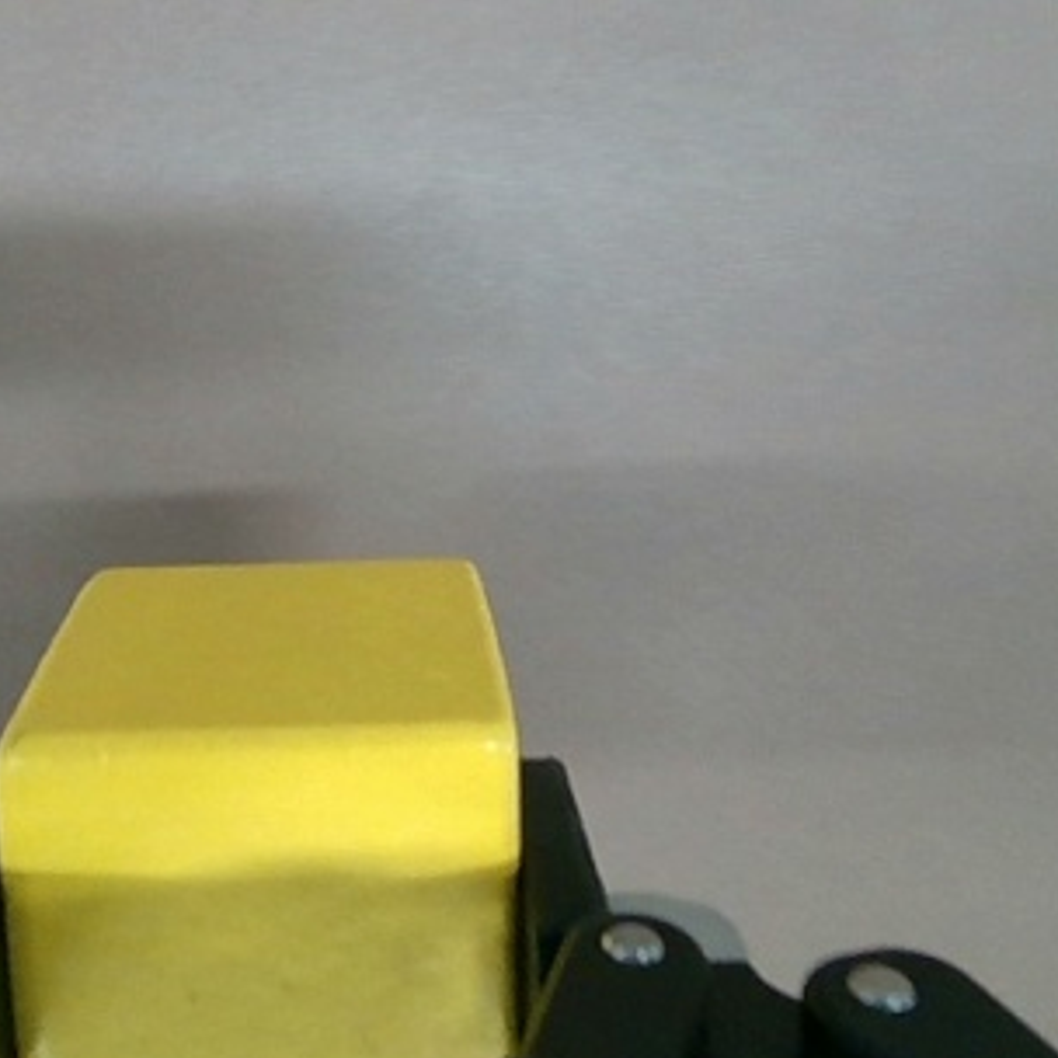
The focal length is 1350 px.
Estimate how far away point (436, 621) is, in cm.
15.2
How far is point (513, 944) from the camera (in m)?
0.128
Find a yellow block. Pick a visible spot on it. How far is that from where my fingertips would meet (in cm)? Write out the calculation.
Where the fingertips would meet: at (278, 826), depth: about 16.4 cm
Yellow block: at (255, 763), depth: about 12.5 cm
Forward = object depth - fingertip depth = 12.5 - 16.4 = -3.9 cm
Right of the fingertips: about 0.1 cm
Down from the fingertips: about -2.0 cm
Straight-line distance = sqrt(forward^2 + right^2 + down^2) = sqrt((-3.9)^2 + 0.1^2 + (-2.0)^2) = 4.4 cm
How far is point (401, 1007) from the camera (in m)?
0.128
